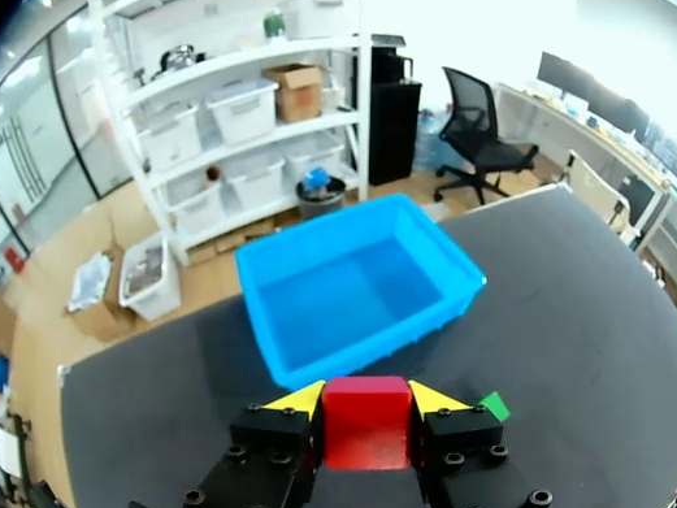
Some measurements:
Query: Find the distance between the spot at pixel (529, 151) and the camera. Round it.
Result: 118 cm
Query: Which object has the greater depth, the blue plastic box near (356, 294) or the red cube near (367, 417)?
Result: the blue plastic box
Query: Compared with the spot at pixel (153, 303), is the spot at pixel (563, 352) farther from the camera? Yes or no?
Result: no
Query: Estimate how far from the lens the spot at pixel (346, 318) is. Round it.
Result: 31 cm
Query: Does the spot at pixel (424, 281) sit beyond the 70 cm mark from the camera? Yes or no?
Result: no
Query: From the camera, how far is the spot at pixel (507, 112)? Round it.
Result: 219 cm
